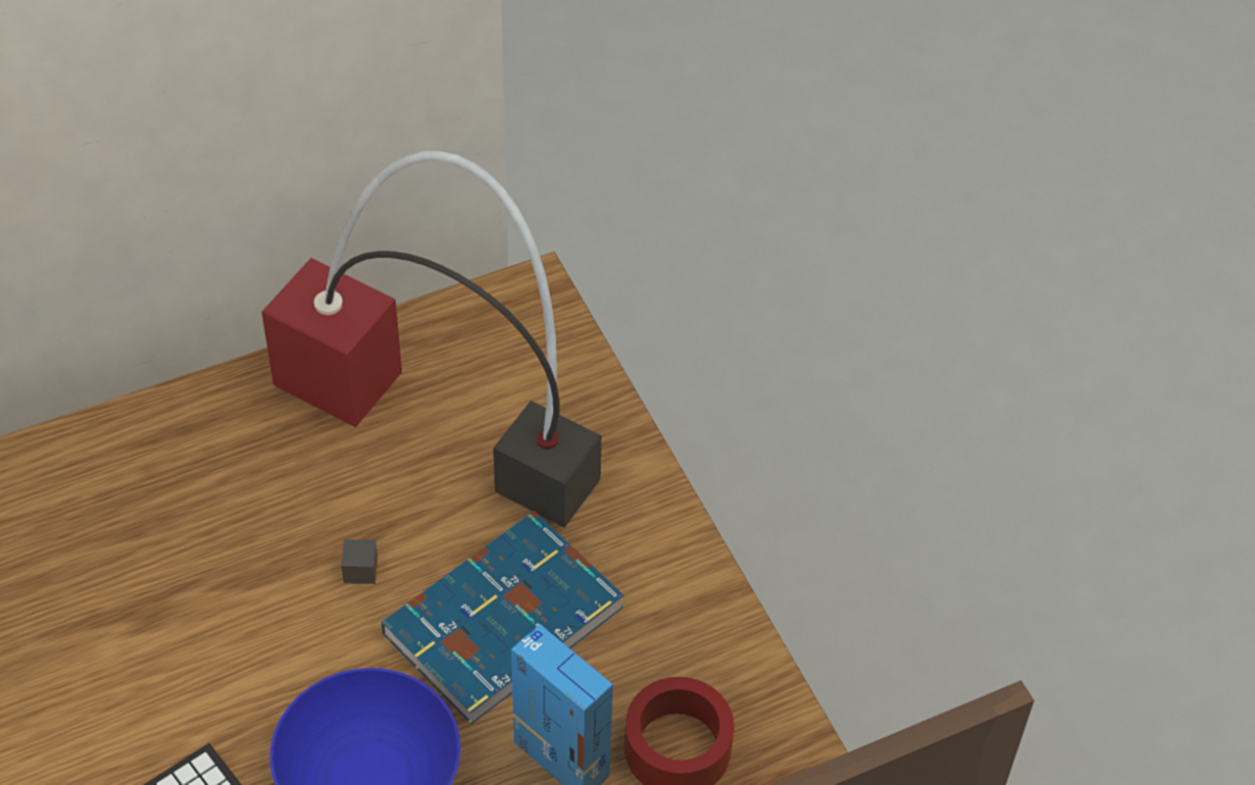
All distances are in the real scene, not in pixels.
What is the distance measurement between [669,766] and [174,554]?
56.7 centimetres

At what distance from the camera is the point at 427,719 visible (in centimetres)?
216.1

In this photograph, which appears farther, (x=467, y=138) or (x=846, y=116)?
(x=846, y=116)

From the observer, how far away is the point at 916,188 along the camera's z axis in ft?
11.474

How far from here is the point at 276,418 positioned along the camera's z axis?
7.913 feet

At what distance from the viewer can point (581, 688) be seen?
2.019m

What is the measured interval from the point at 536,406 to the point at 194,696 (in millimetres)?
451

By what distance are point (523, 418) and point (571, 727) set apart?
15.28 inches

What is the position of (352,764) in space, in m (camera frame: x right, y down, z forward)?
(-0.264, 0.357, 2.159)

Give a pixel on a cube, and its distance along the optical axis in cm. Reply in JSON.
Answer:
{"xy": [359, 561], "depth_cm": 226.6}

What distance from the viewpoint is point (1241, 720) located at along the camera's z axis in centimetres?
294.0

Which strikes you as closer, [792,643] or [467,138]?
[467,138]

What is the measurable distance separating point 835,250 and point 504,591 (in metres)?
1.305

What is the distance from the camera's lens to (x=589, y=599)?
7.403 ft

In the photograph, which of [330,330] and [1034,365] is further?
[1034,365]

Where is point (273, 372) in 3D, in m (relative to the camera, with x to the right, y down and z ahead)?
(-0.380, -0.022, 2.416)

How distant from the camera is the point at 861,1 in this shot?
3751mm

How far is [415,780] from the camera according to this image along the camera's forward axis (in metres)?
2.149
